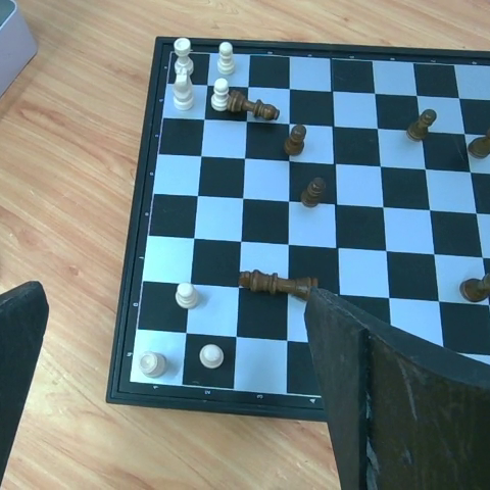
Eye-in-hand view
Should the hand be moved left or right to match up with the board located at <426, 219>? Answer: Right.
How far must the end effector move forward until its tips are level with the board located at <426, 219>? (in m) Answer: 0.146 meters.
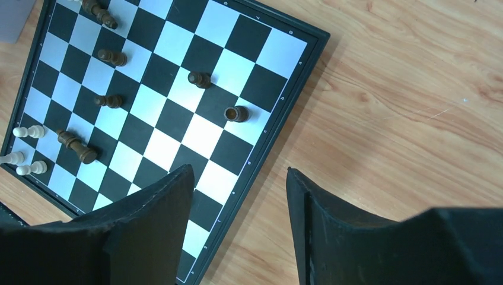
How far must the end effector move forward until its tips are level with the board located at <233, 40>? (in m) Answer: 0.151 meters.
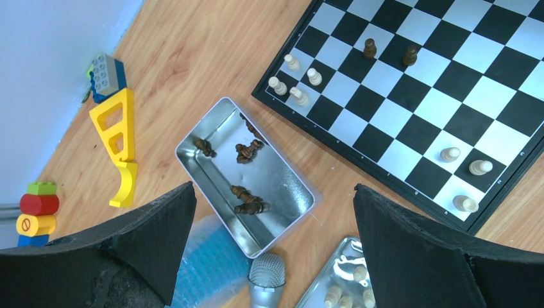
How far must the end effector move forward until its tips are level with the metal tray located at <272, 179>? (in m) Answer: 0.140 meters.
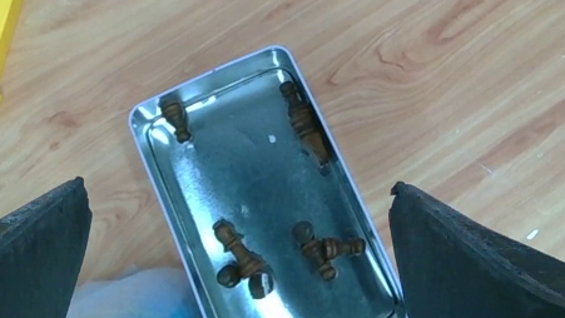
How far must the end effector move forward until its tips are level with the metal tray located at <243, 175>? (in m) Answer: 0.137 meters.
